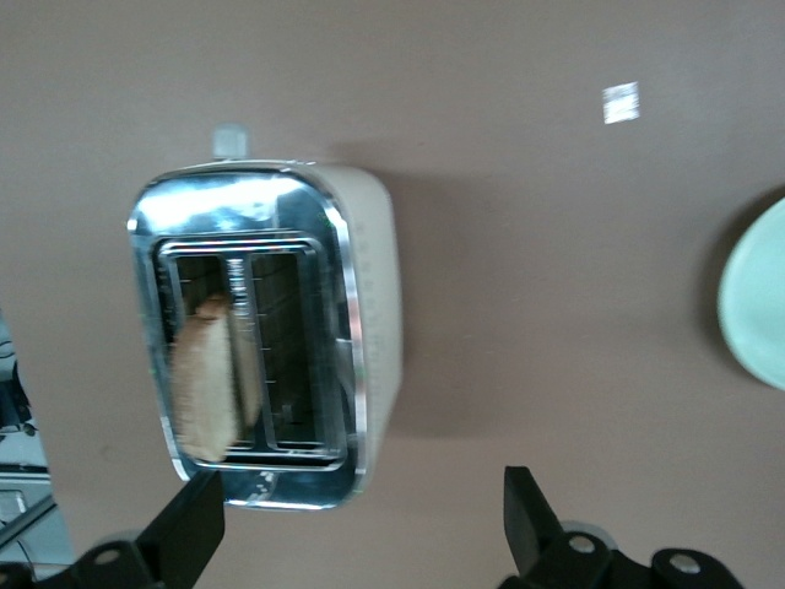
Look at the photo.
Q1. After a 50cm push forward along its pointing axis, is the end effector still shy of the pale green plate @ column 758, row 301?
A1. Nope

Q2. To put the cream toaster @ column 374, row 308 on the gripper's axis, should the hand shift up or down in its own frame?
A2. In the gripper frame, the vertical direction toward the cream toaster @ column 374, row 308 is up.

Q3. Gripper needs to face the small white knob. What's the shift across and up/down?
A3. 15.3cm to the left and 19.2cm up to line up with the small white knob.

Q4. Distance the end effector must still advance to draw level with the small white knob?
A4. 32.0cm.

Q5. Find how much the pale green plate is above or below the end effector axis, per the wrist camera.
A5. Around 3.8cm up, I think.

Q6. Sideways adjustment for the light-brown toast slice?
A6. 10.5cm to the left or so.

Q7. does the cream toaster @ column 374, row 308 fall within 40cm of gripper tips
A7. Yep

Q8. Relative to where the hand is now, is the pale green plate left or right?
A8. Hmm, right.

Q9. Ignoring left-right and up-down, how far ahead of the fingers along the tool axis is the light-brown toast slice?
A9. About 12.4cm, forward only.

